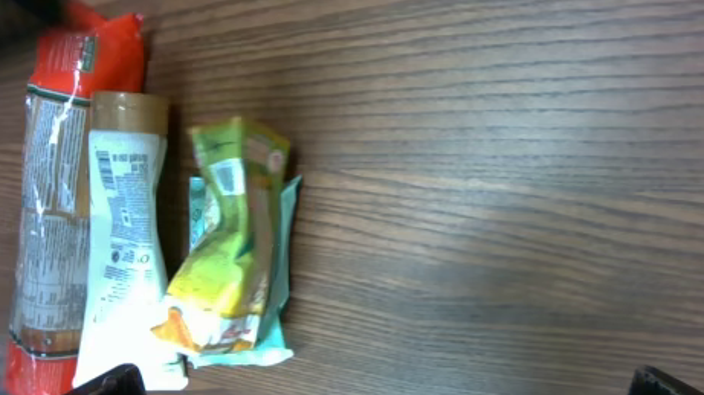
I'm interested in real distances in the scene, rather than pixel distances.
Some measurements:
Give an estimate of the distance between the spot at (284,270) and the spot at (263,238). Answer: 5.0 cm
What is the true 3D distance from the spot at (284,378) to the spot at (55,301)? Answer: 17.0 cm
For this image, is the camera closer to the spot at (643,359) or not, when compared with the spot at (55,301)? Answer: Yes
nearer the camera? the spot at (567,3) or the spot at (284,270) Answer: The spot at (567,3)
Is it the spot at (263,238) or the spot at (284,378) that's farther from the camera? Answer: The spot at (284,378)
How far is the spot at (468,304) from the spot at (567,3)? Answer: 19.1 cm
